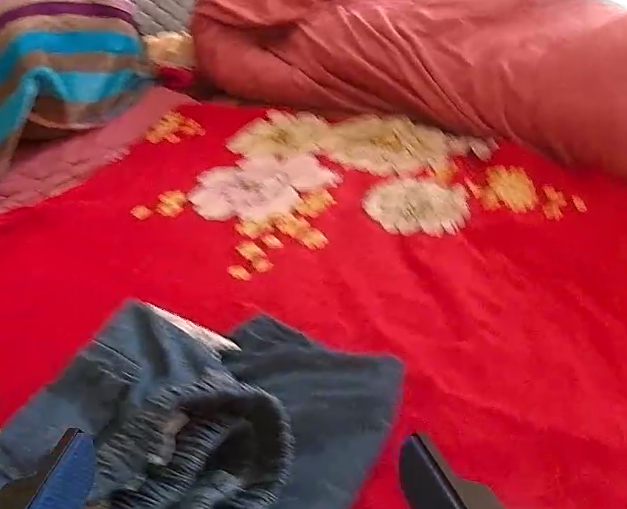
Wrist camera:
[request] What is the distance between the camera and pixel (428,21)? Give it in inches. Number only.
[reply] 24.9
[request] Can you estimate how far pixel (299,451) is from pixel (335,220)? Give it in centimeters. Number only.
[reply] 26.2
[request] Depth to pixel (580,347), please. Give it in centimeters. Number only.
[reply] 28.2
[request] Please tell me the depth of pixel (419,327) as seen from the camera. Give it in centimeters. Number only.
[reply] 31.3
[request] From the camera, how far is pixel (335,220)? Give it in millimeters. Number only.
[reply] 438
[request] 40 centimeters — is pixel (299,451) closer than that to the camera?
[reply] Yes
